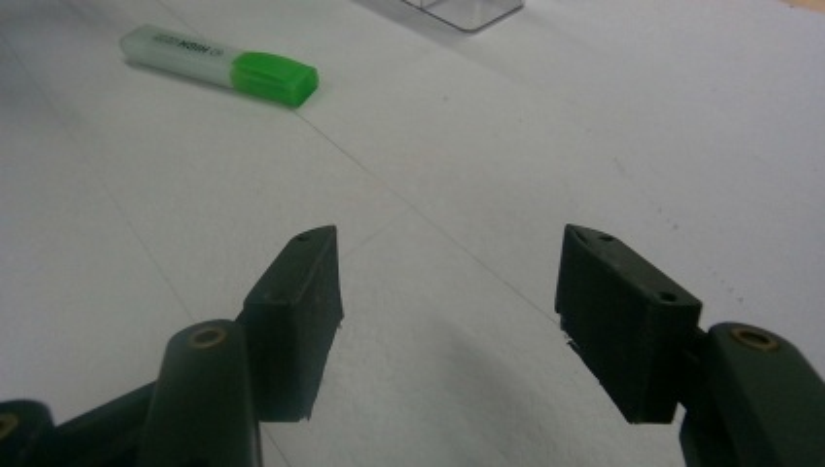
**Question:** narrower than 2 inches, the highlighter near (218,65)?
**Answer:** Yes.

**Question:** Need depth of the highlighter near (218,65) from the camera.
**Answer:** 9 inches.

